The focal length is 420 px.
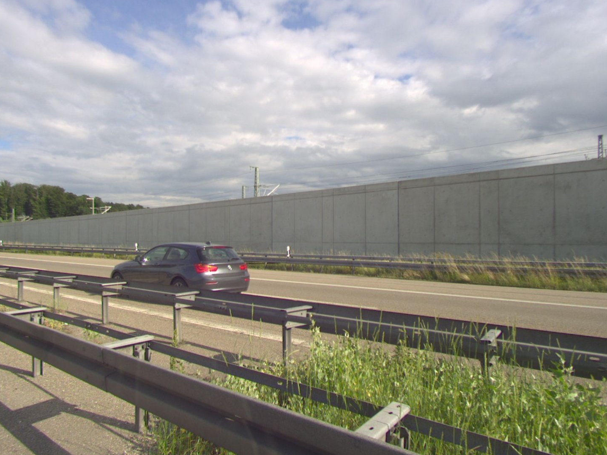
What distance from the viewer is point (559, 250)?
21266mm

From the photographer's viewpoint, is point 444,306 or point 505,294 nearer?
point 444,306

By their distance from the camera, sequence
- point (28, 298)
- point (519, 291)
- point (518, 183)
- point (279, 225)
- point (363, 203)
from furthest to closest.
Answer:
point (279, 225)
point (363, 203)
point (518, 183)
point (519, 291)
point (28, 298)

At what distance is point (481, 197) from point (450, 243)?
2.91 meters

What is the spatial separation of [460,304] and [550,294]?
181 inches

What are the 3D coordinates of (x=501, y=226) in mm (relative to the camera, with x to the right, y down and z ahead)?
(10100, -52, 22694)

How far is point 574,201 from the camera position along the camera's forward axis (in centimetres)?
2095

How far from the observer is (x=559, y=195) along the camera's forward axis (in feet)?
69.9

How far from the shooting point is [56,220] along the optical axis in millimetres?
51956

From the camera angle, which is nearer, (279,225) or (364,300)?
(364,300)

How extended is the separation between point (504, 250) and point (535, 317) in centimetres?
1484

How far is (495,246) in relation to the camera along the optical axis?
2289cm

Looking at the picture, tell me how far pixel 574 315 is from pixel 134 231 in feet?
133

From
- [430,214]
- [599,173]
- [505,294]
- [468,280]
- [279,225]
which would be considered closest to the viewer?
[505,294]

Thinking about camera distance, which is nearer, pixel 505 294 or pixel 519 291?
pixel 505 294

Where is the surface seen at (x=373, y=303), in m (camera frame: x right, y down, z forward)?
(1.68, 1.82, 10.48)

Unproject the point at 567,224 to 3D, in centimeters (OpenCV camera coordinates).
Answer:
(1236, -14, 2108)

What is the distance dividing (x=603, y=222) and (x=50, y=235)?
5688cm

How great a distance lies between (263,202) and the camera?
32396 mm

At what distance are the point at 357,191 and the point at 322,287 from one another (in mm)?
20316

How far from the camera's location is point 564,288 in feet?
50.8

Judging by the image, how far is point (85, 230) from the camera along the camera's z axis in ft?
157

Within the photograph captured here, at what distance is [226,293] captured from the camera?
848 cm
